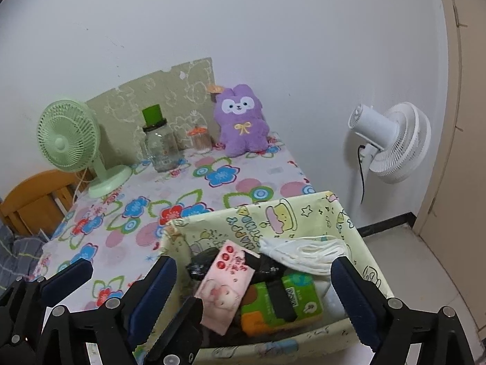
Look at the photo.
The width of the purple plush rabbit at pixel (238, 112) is 12.1 centimeters.
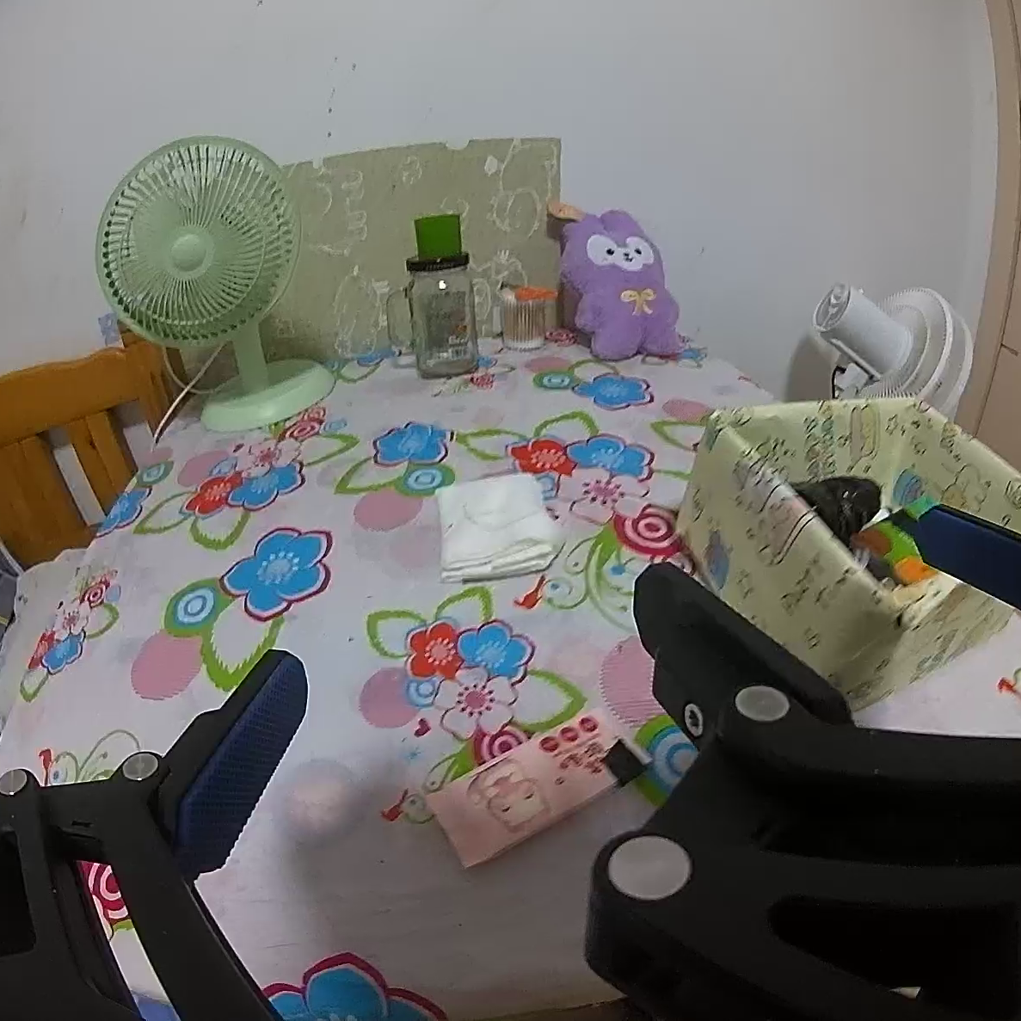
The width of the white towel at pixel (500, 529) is 7.1 centimeters.
